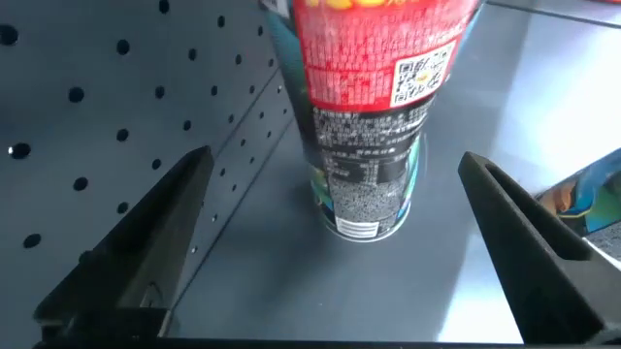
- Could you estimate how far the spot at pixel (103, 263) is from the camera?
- 74 mm
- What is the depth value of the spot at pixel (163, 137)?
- 150 mm
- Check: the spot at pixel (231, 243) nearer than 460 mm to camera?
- yep
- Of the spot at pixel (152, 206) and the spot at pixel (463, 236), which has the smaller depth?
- the spot at pixel (152, 206)
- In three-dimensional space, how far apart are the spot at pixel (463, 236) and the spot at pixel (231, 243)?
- 159 mm
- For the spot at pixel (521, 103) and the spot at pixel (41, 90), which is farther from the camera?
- the spot at pixel (521, 103)
